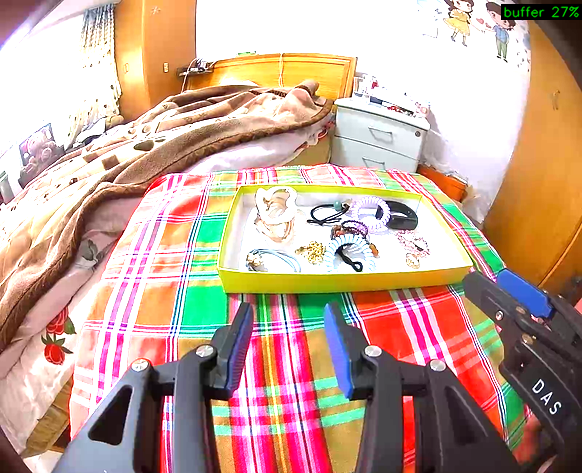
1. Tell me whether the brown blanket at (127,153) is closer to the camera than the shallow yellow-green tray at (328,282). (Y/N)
N
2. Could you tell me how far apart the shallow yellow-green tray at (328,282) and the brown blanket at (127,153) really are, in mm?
approximately 804 mm
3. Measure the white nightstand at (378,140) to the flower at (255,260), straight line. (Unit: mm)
approximately 843 mm
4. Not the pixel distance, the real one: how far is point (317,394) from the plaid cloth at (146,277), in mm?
approximately 207 mm
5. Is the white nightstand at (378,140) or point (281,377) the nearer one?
point (281,377)
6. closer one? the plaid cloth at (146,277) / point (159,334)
point (159,334)
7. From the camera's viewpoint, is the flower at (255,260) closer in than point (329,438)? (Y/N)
N
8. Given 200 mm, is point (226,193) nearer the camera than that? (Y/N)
N
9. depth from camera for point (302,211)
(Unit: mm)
approximately 297 mm
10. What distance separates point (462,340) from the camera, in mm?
approximately 165 mm
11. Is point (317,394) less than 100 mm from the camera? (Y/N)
N
